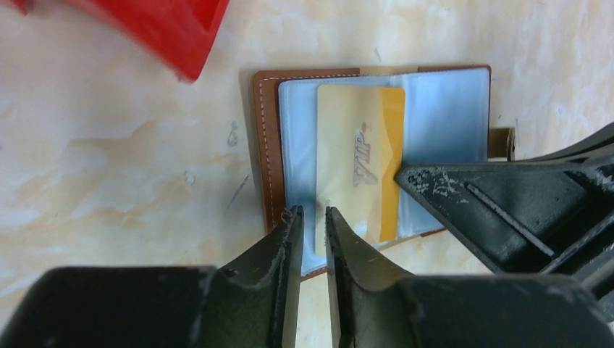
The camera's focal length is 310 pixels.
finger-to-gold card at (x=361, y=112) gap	57 mm
